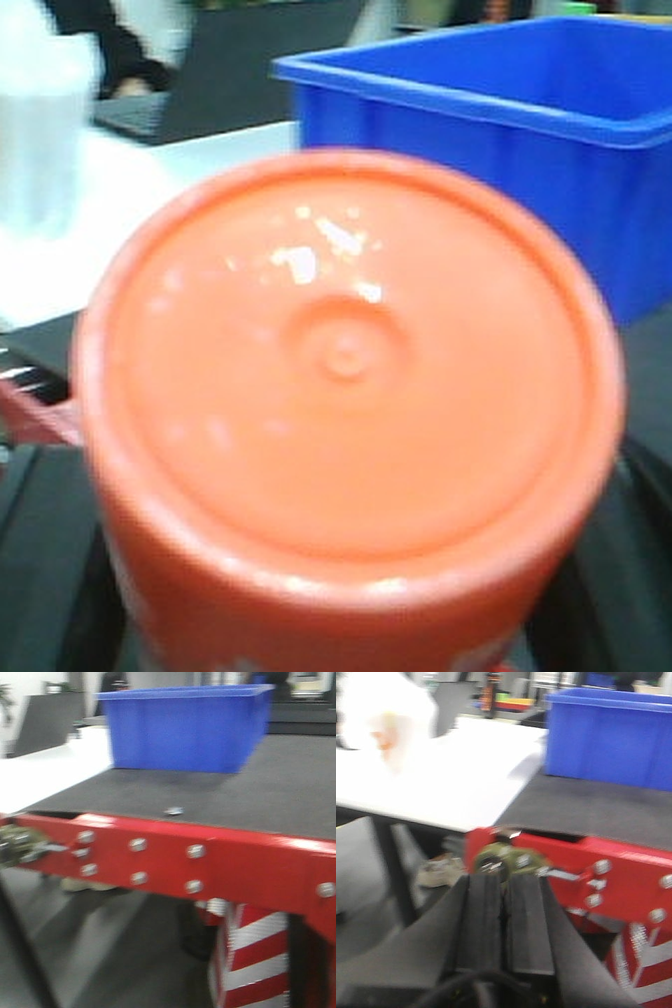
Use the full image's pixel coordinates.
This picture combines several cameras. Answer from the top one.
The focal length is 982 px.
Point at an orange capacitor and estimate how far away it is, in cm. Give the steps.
Pixel: (350, 392)
Opposite edges: (73, 371), (562, 554)
Apparent size = √((562 − 73)² + (554 − 371)²) = 522 px
Actual size ≈ 4.4 cm
Distance = focal length × actual size ÷ apparent size = 982 × 4.4 ÷ 522 = 8.3 cm
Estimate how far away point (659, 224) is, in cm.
72.4
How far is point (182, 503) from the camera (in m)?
0.079
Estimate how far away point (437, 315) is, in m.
0.086
